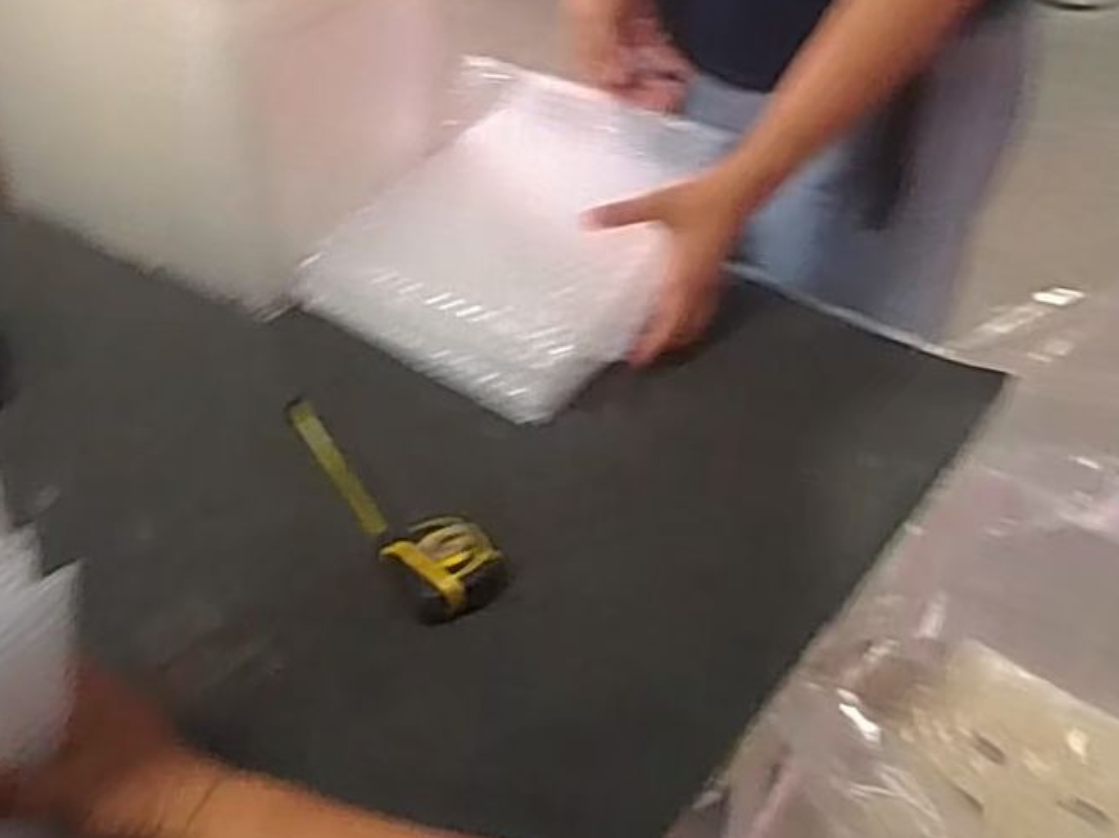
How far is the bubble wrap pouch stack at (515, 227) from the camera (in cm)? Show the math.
Endpoints: (588, 87), (426, 374)
Actual span ≈ 25.6 cm
Span in the image = sqrt((588 - 426)^2 + (374 - 87)^2) = 330 px
Focal length ≈ 1030 px
Distance = focal length * actual span / span in the image = 1030 * 25.6 / 330 = 79.9 cm
